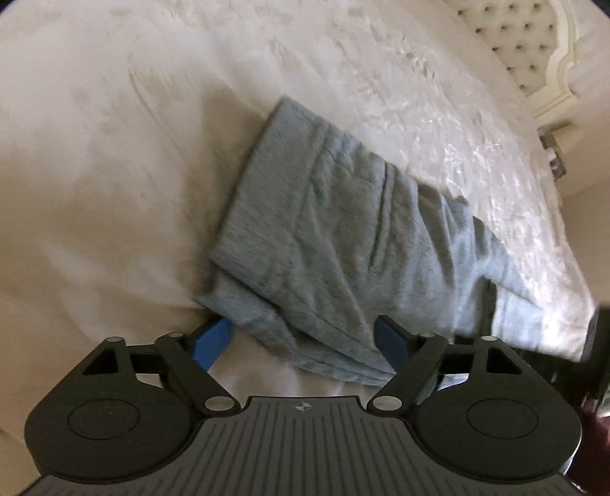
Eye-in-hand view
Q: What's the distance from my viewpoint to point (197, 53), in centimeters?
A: Around 18.1 cm.
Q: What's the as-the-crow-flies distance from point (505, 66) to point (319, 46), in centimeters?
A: Around 177.0 cm.
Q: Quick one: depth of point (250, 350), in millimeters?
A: Around 157 mm.
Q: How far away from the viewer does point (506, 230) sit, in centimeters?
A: Around 41.5 cm.
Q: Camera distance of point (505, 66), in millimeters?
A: Around 1110 mm.
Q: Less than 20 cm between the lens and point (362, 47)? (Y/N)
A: N.
